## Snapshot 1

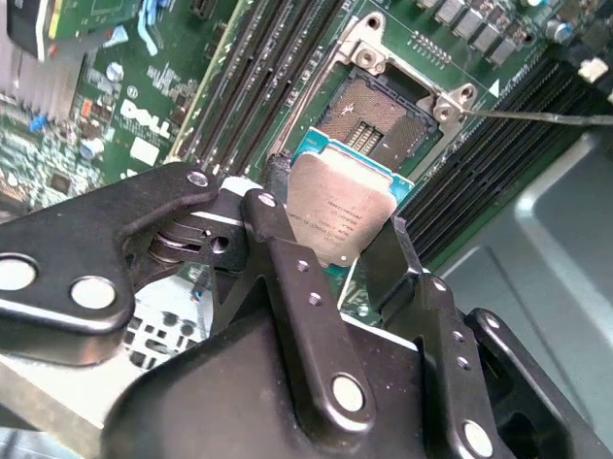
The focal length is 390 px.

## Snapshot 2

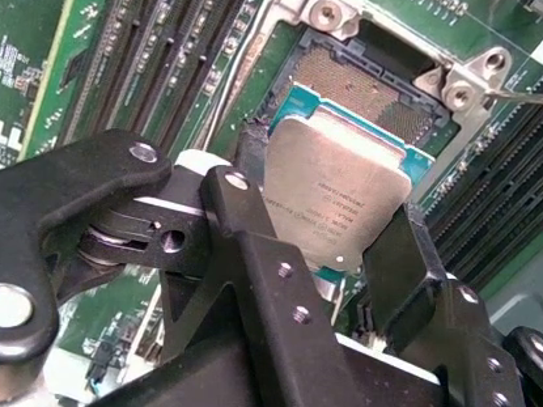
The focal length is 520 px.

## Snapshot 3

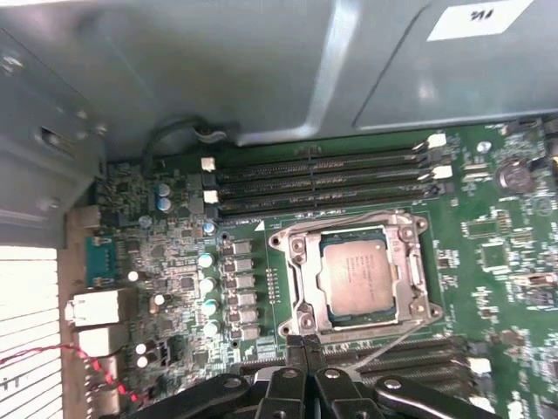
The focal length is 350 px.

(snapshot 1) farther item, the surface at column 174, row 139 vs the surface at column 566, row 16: surface at column 174, row 139
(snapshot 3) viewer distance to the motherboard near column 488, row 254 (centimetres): 22
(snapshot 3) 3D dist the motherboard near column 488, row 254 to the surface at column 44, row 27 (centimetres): 25
